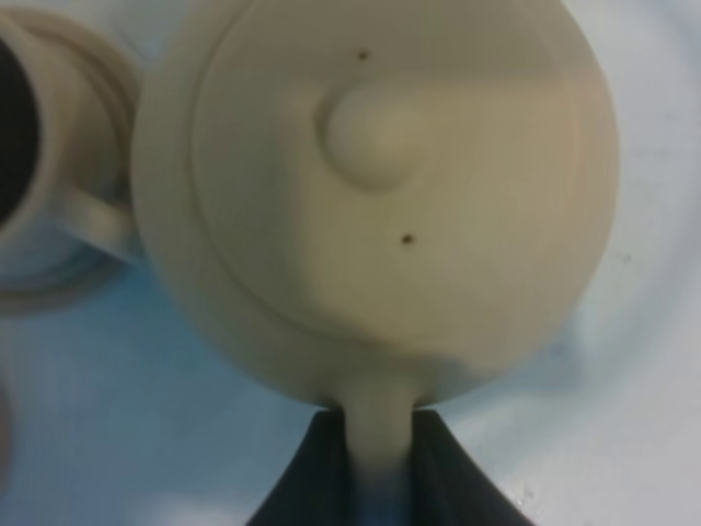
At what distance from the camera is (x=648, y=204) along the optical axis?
0.168 meters

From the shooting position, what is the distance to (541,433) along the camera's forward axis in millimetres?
166

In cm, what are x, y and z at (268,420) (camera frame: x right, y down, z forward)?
(-2.0, 4.0, 16.5)

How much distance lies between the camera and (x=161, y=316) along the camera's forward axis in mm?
167

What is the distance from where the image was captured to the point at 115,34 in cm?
17.1

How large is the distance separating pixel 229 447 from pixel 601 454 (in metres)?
0.091

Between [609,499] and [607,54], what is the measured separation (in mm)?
111

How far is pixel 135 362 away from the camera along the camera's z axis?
16.6 cm

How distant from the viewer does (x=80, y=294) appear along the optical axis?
0.544ft

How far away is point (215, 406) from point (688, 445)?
0.382 feet

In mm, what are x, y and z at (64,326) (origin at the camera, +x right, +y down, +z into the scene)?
(-71, 17, 167)

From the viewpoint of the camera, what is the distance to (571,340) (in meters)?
0.167

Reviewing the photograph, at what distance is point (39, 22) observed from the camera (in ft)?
0.537

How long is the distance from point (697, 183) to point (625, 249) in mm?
24

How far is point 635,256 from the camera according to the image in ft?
0.551

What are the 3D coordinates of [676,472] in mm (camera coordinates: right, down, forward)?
(80, 52, 164)

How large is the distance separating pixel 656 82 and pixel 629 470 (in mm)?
97

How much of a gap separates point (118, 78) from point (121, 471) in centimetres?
9.6
